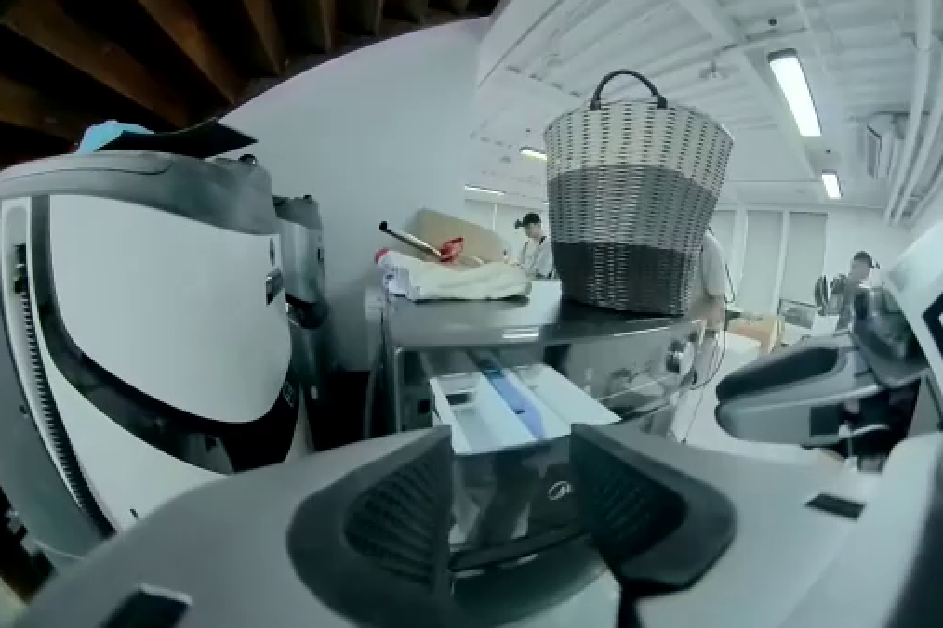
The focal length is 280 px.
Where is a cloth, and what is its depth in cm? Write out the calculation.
Location: (411, 277)
Edges: (384, 273), (528, 289)
Size in the image = √((528 - 384)² + (289 - 273)²) = 145 px
True size ≈ 29.8 cm
Depth = focal length · true size / size in the image = 280 · 29.8 / 145 = 57.5 cm
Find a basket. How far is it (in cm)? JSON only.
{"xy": [635, 171], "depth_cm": 47.4}
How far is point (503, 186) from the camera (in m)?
4.996
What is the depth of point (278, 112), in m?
1.062
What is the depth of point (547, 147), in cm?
62.8
